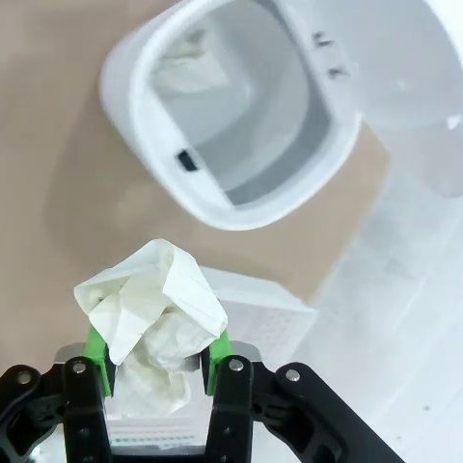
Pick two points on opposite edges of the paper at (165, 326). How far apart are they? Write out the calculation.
True size: about 4.2 cm
Opposite edges: (108, 345), (223, 307)
Size in the image = sqrt((223 - 108)^2 + (345 - 307)^2) = 121 px
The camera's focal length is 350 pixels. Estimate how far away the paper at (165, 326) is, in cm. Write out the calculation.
Distance from the camera = focal length * true size / size in the image = 350 * 4.2 / 121 = 12.1 cm
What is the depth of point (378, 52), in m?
0.121
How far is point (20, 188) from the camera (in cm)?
27.0
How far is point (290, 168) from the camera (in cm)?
22.5
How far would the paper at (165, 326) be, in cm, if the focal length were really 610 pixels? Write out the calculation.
Distance from the camera = focal length * true size / size in the image = 610 * 4.2 / 121 = 21.2 cm
